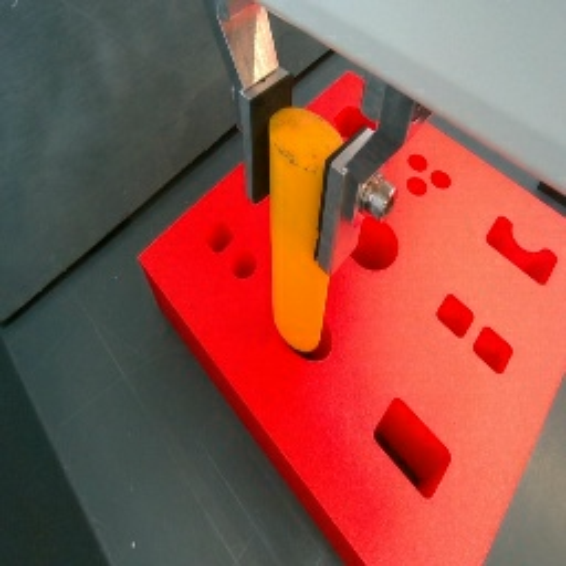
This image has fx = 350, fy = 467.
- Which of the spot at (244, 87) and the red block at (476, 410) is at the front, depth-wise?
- The spot at (244, 87)
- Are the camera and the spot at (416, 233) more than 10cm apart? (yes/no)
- Yes
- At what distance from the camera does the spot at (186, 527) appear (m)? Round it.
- 0.21m
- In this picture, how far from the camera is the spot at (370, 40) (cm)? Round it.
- 7cm
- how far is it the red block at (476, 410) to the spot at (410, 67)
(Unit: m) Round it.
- 0.17m
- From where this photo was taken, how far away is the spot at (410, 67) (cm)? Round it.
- 7cm
